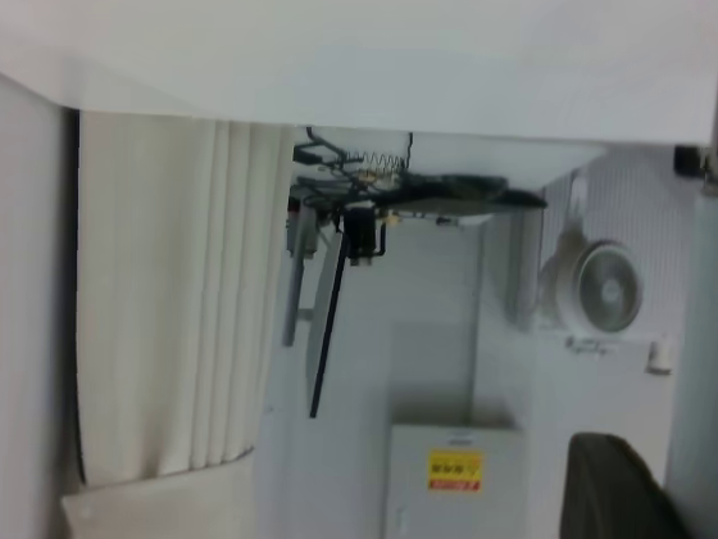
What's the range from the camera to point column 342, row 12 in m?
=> 0.42 m.
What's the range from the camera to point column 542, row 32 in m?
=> 0.44 m.
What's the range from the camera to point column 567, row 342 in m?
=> 2.39 m.
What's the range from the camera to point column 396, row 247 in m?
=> 2.32 m.
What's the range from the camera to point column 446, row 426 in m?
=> 2.31 m.
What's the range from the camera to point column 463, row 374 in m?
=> 2.35 m.
